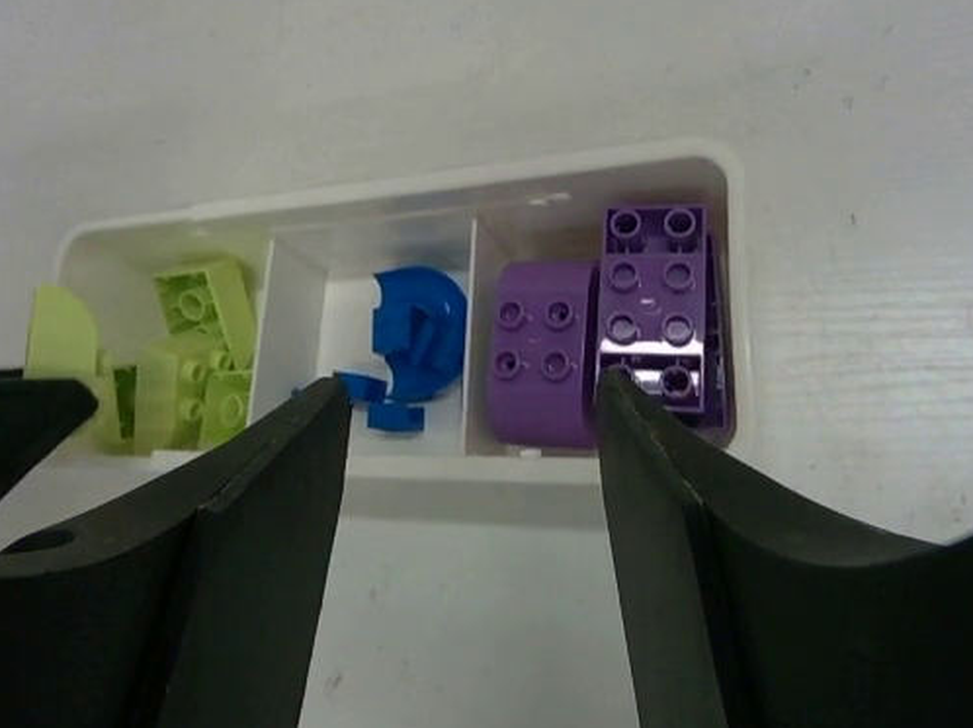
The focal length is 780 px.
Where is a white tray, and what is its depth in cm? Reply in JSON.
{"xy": [309, 246], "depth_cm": 30.4}
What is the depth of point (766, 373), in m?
0.26
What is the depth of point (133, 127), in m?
0.41
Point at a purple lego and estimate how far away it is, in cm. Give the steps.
Location: (540, 379)
Edge pixels: (539, 445), (543, 261)
Span in the image = √((543 − 539)² + (445 − 261)²) = 184 px
Real span ≈ 5.9 cm
Distance from the camera = focal length × real span ÷ span in the image = 780 × 5.9 ÷ 184 = 25.0 cm
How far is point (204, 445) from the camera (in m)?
0.30
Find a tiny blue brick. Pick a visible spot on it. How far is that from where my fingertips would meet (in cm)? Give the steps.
Where the fingertips would meet: pixel (471, 392), depth ≈ 14.9 cm
Tiny blue brick: pixel (397, 418), depth ≈ 28.3 cm
Forward = object depth − fingertip depth = 28.3 − 14.9 = 13.4 cm
Right of the fingertips ≈ -3.2 cm
Down from the fingertips ≈ 2.7 cm
Distance = √(forward² + right² + down²) = √(13.4² + (-3.2)² + 2.7²) = 14.0 cm
